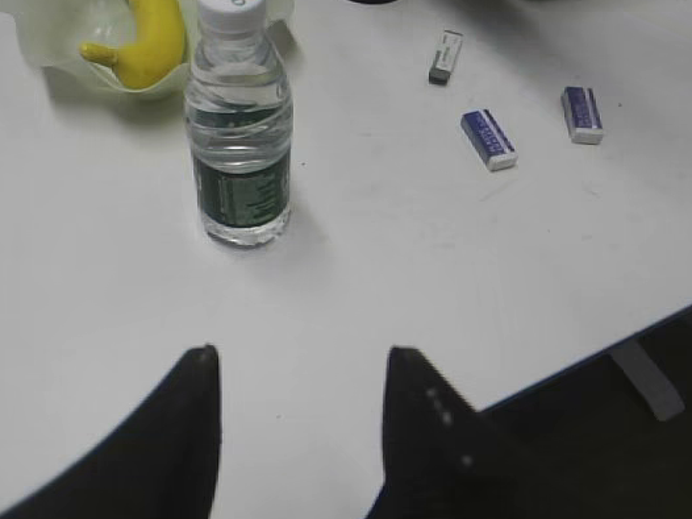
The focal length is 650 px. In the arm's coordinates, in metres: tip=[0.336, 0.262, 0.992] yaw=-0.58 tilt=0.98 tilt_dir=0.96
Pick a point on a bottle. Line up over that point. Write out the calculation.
Bottle: at (241, 137)
Spot straight below the gripper: below the image
Gap right in the image ≈ -0.022 m
Gap up in the image ≈ 0.180 m
Image right, in the arm's axes = (cos(yaw), sin(yaw)) = (cos(-0.58), sin(-0.58)) = (0.836, -0.548)
Image up, in the arm's axes = (-sin(yaw), cos(yaw)) = (0.548, 0.836)
Move = gap right × image right + gap up × image up = -0.022 × (0.836, -0.548) + 0.180 × (0.548, 0.836) = (0.080, 0.163) m
Target = tip + move = (0.336, 0.262) + (0.080, 0.163) = (0.416, 0.425) m
Length of the move = √(0.080² + 0.163²) = 0.182 m
Lined up before moving (within 0.02 m)? 0.182 ≥ 0.02, so no
